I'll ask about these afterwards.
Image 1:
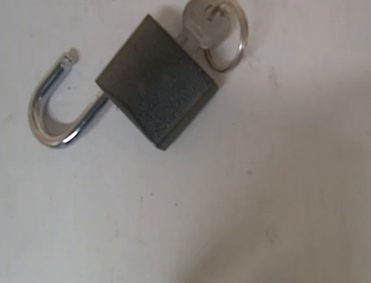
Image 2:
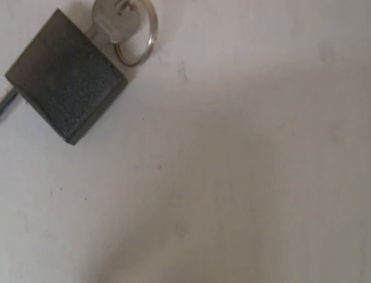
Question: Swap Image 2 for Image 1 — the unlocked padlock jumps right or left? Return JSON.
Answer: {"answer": "right"}

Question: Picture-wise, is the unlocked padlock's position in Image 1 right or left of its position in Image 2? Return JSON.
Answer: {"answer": "right"}

